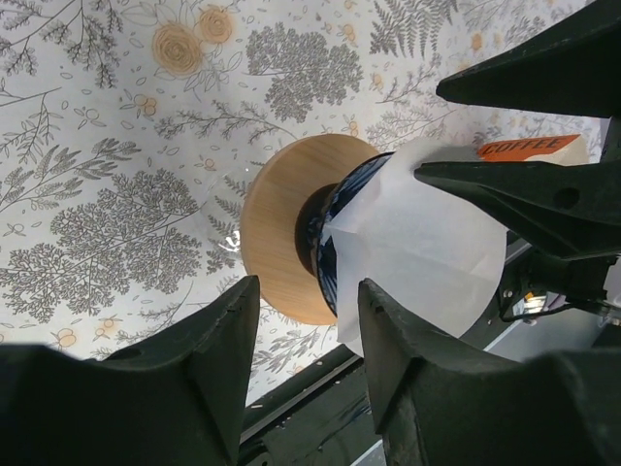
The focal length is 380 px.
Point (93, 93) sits 280 millimetres from the camera.
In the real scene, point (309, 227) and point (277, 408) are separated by 280 millimetres, point to point.
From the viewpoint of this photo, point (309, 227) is 220 millimetres away.
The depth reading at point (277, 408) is 417 millimetres.
